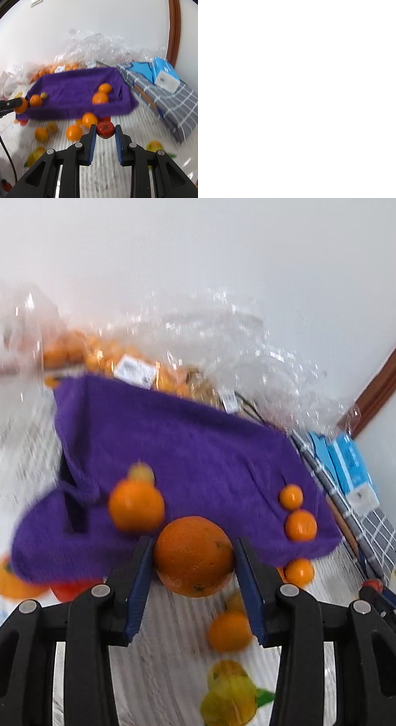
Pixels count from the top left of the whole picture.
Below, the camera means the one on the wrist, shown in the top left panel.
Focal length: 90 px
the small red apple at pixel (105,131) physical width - 22 mm
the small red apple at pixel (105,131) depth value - 107 mm
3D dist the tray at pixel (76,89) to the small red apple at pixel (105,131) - 227 mm
